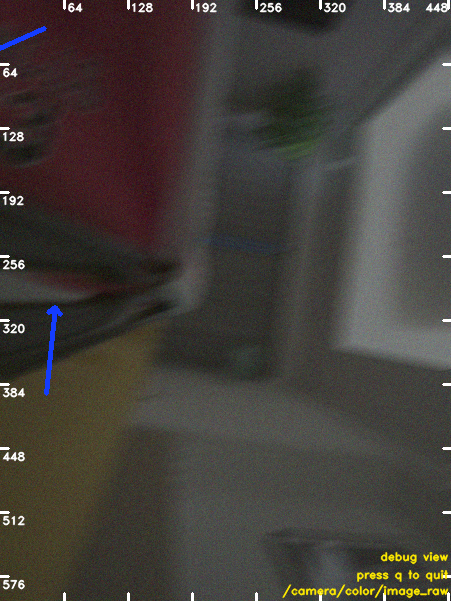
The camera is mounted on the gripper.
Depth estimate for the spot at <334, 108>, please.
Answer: 3.22 meters
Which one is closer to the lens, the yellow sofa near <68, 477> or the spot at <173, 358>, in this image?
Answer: The yellow sofa near <68, 477>
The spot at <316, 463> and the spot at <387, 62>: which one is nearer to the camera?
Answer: The spot at <316, 463>
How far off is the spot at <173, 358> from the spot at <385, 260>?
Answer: 2.31 meters
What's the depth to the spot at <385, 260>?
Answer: 2.65 meters
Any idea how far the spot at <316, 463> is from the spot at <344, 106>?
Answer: 3.32 meters
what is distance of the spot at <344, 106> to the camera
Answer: 3.17 meters
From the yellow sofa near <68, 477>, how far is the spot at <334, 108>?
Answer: 3.84 meters
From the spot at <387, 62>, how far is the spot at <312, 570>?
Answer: 3.51 meters
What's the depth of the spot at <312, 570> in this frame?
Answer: 1.13 meters
